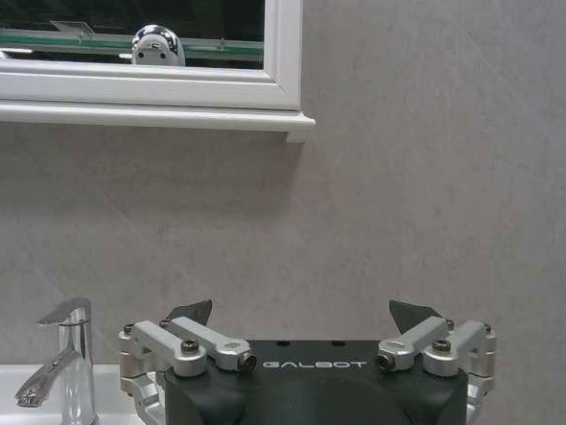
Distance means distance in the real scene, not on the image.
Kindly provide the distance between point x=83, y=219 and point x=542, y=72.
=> 76.8 centimeters
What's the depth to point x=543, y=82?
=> 60.5 centimeters
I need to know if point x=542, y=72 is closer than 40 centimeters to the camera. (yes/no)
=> No
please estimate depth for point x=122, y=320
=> 58.3 centimeters
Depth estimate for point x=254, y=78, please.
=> 47.4 centimeters
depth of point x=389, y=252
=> 60.1 centimeters
